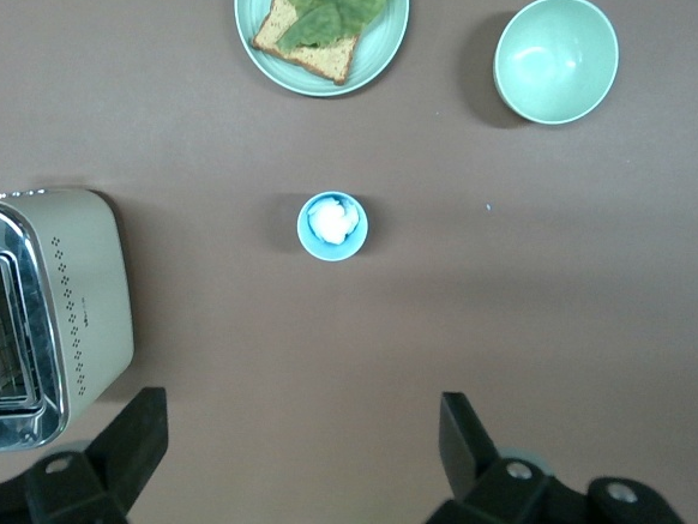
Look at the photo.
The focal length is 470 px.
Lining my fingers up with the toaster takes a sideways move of 25.5 cm left.
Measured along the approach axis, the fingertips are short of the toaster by 33.8 cm.
